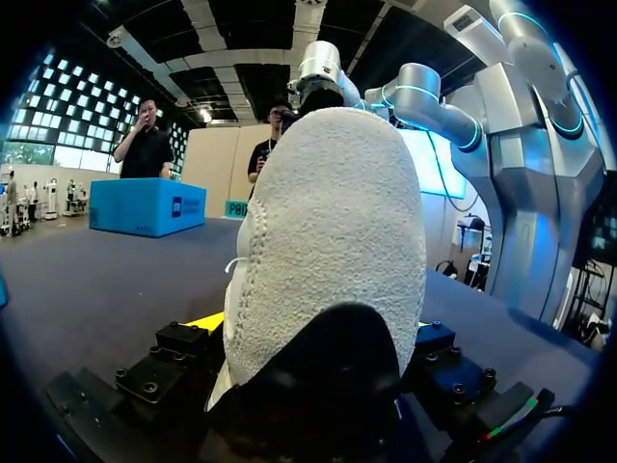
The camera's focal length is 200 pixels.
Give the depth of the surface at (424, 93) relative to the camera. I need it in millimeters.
357mm.
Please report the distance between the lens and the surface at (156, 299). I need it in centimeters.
15.1cm.
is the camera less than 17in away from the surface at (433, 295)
Yes.
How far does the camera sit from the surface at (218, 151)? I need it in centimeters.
234.5cm.
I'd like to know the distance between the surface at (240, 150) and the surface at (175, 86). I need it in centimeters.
441.3cm.
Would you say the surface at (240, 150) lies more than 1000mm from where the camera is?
Yes.
